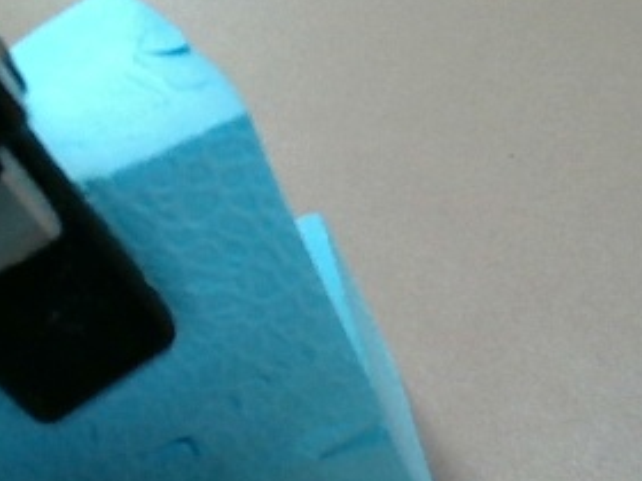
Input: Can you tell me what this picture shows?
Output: A close-up of a blue, textured piece with a black part attached on the left, seen against a plain beige surface.
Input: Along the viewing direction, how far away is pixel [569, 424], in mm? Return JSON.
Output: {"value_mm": 202}
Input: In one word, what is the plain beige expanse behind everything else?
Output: Surface
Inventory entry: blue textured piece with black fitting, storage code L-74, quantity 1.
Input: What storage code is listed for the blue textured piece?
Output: L-74
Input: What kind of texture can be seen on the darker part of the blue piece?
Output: A wrinkled, pebbly texture
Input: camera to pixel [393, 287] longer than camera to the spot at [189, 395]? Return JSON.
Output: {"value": true}
